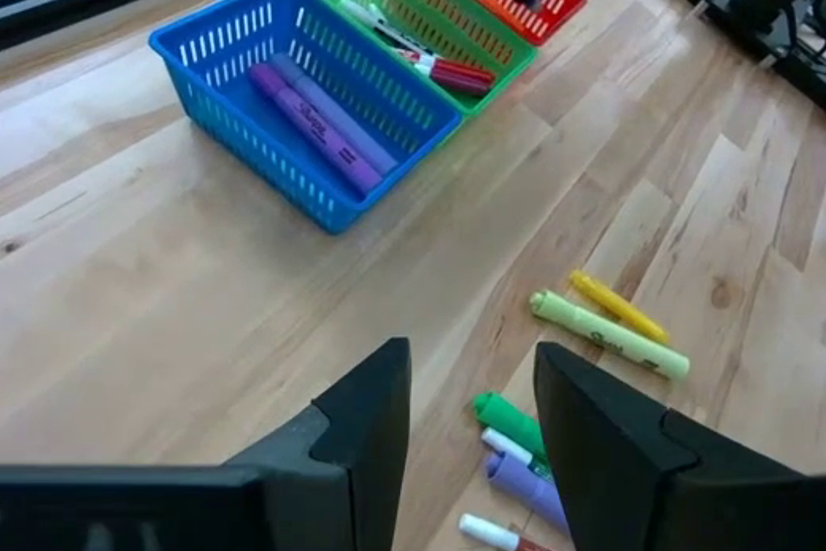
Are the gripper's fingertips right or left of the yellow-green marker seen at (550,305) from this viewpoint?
left
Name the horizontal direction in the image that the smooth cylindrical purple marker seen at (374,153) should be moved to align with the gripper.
right
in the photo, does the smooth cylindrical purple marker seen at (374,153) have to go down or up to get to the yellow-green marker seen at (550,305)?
down
